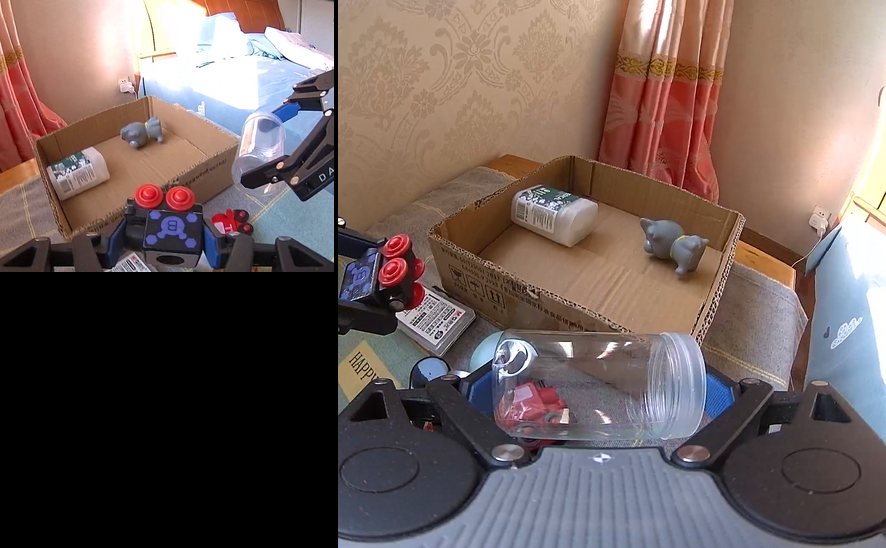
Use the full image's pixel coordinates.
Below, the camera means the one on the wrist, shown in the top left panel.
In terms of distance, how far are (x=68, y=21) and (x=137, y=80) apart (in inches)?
23.67

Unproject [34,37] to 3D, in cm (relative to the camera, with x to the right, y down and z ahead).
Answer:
(-75.2, -59.7, 111.0)

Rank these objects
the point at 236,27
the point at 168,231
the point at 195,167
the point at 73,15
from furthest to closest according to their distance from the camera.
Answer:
the point at 236,27 > the point at 73,15 > the point at 195,167 > the point at 168,231

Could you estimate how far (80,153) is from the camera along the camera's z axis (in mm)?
344

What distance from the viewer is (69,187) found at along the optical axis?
301 millimetres

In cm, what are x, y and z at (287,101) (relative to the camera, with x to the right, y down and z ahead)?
(14.3, -4.5, 25.0)

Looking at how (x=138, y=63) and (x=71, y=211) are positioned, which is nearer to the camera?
(x=71, y=211)

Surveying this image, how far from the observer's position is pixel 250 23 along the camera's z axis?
1.827 m

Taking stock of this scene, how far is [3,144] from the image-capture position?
73.9 cm

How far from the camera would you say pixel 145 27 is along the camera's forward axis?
1336 millimetres

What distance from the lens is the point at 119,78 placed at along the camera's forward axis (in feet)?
5.141

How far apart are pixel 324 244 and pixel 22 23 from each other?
1.524 metres

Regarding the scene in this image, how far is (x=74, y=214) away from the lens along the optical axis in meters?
0.289

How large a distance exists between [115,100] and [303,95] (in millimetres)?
1498

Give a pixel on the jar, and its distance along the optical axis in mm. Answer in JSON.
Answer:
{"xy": [259, 152], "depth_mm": 198}

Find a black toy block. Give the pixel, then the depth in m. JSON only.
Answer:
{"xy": [171, 233], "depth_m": 0.123}

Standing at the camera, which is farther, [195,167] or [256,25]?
[256,25]

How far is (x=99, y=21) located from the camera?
1310mm

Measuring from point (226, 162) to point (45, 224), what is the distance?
0.909 ft
